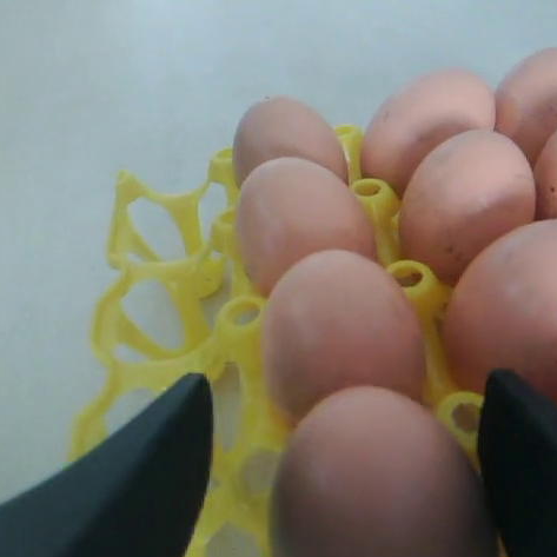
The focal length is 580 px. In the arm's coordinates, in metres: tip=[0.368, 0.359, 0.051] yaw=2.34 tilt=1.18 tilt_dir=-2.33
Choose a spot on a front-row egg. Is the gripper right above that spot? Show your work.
Front-row egg: at (378, 483)
Going straight down, the gripper lands at: (350, 411)
Gap right in the image ≈ 0.007 m
Gap up in the image ≈ -0.022 m
Image right, in the arm's axes = (cos(yaw), sin(yaw)) = (cos(2.34), sin(2.34)) = (-0.696, 0.718)
Image up, in the arm's axes = (-sin(yaw), cos(yaw)) = (-0.718, -0.696)
Move = gap right × image right + gap up × image up = 0.007 × (-0.696, 0.718) + (-0.022) × (-0.718, -0.696) = (0.011, 0.020) m
Target = tip + move = (0.368, 0.359) + (0.011, 0.020) = (0.379, 0.379) m
Length of the move = √(0.011² + 0.020²) = 0.023 m
Lined up (within 0.02 m)? 0.023 ≥ 0.02, so no
